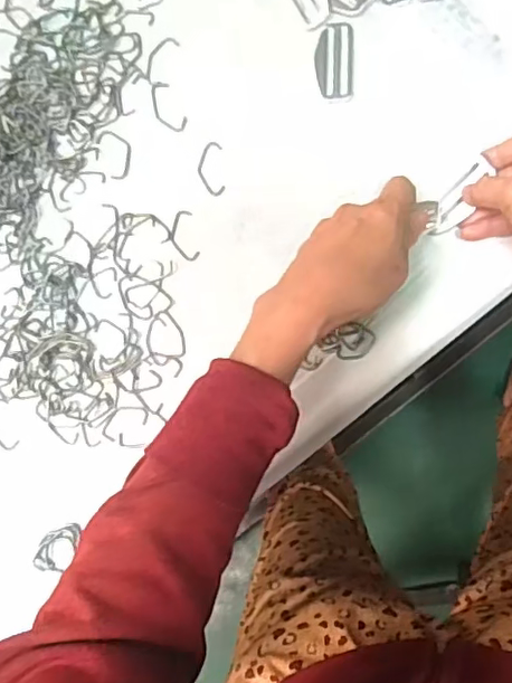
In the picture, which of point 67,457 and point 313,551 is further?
point 313,551

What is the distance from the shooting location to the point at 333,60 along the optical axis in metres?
0.48

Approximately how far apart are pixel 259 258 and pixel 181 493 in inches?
8.21

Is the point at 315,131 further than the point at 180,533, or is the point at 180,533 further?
the point at 315,131

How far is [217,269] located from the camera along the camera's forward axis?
1.572 ft

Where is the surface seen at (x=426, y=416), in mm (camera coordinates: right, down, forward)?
(343, 151, 1228)

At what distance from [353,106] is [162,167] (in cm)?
15.1

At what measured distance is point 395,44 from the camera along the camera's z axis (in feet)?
1.54

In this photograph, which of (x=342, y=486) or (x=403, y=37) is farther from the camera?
(x=342, y=486)

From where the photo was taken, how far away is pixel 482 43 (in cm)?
45.2

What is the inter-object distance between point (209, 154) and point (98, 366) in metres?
0.18

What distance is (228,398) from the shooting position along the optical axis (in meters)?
0.33

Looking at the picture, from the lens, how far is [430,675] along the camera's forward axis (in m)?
0.41

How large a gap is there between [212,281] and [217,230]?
0.126 feet

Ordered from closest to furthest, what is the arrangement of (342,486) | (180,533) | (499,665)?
(180,533) → (499,665) → (342,486)

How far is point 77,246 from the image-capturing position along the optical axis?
1.671 ft

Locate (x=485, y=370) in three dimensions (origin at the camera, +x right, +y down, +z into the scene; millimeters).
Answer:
(451, 57, 1195)

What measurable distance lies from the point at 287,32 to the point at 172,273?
199 mm

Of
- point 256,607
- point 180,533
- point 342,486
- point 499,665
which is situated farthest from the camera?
point 342,486

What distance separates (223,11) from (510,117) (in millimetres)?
234

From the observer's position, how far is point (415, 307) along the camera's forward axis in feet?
1.46

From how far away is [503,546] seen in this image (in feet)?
2.02

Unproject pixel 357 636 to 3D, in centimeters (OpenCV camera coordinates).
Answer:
(8.1, 23.8, 48.4)
